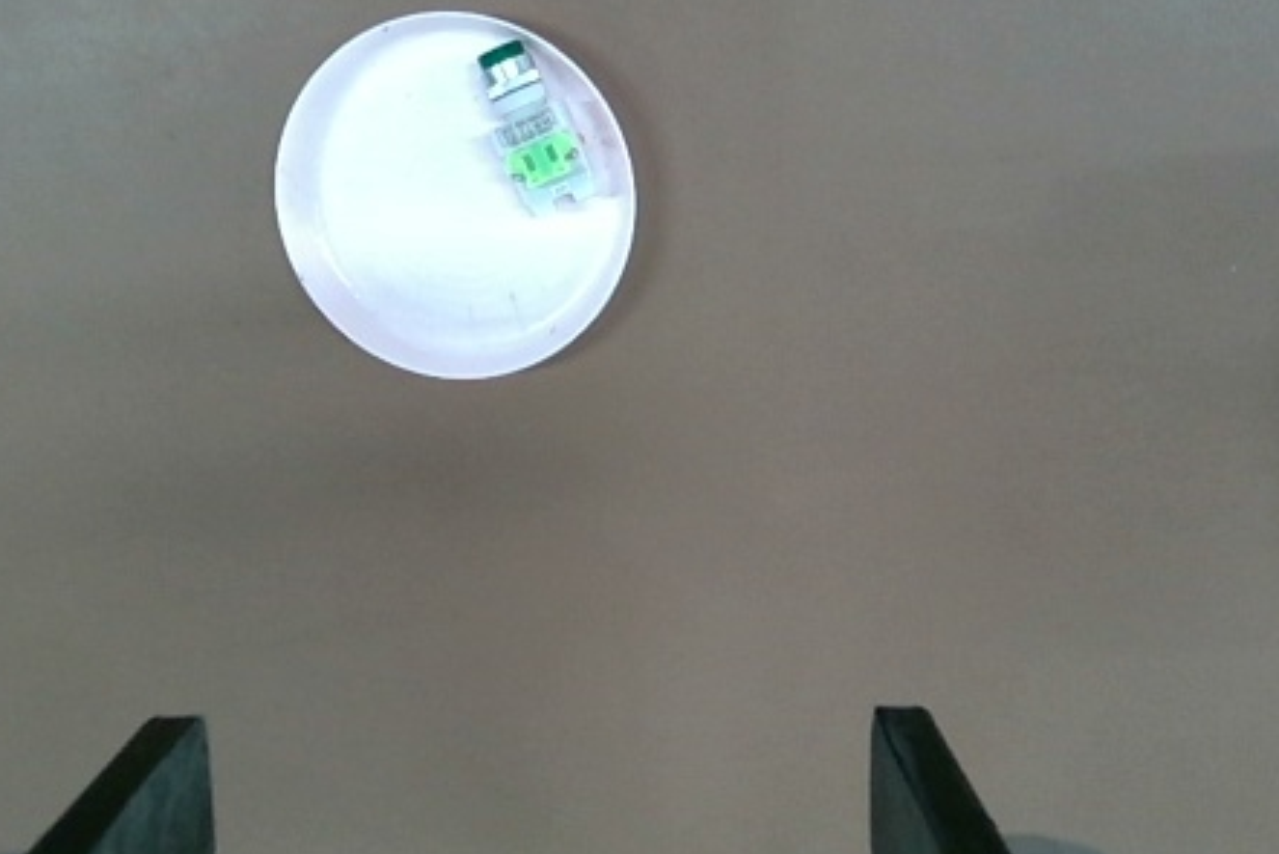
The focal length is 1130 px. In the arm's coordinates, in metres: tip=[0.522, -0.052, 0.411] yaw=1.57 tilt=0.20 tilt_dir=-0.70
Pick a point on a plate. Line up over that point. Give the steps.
Plate: at (415, 241)
Where the gripper would land: (704, 236)
Offset right in the image ≈ -0.150 m
Offset up in the image ≈ -0.003 m
Image right, in the arm's axes = (cos(yaw), sin(yaw)) = (cos(1.57), sin(1.57)) = (0.001, 1.000)
Image up, in the arm's axes = (-sin(yaw), cos(yaw)) = (-1.000, 0.001)
Move = offset right × image right + offset up × image up = -0.150 × (0.001, 1.000) + (-0.003) × (-1.000, 0.001) = (0.003, -0.150) m
Target = tip + move = (0.522, -0.052) + (0.003, -0.150) = (0.525, -0.202) m
Distance to move = √(0.003² + (-0.150)²) = 0.150 m
Lined up to begin with (within 0.02 m)? 0.150 ≥ 0.02, so no
